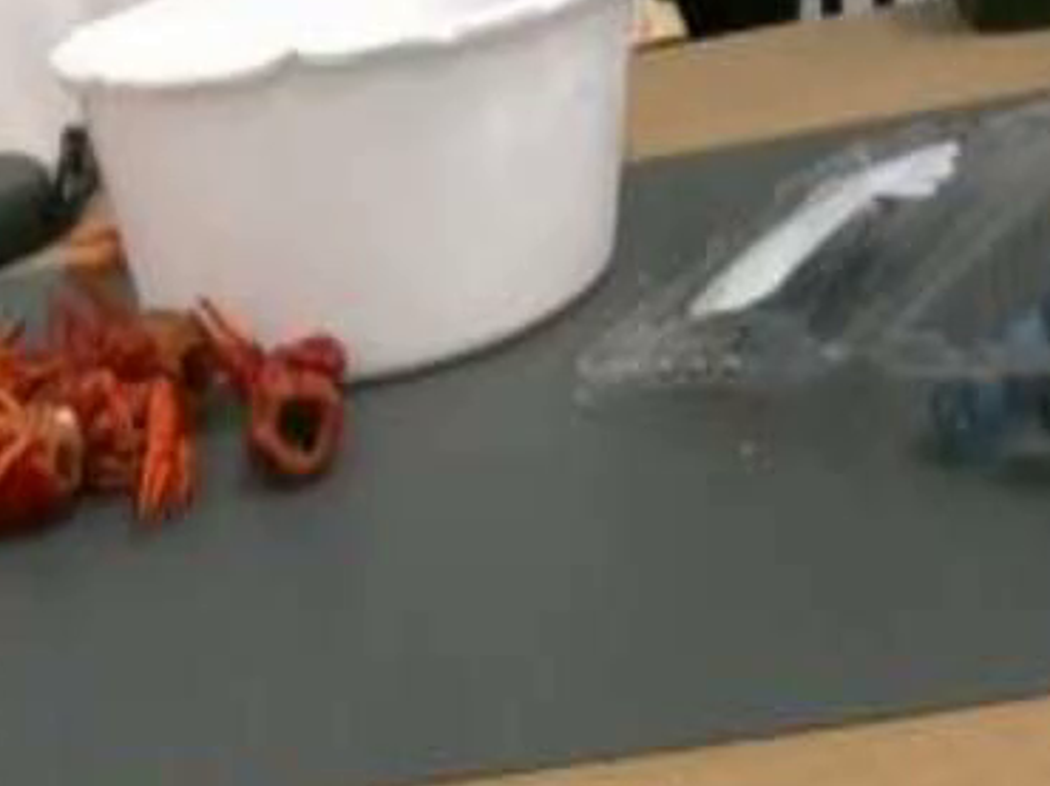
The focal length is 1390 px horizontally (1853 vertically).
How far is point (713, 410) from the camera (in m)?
0.424
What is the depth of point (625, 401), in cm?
43.8
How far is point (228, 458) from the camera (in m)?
0.451
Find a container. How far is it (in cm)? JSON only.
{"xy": [364, 146], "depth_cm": 44.1}
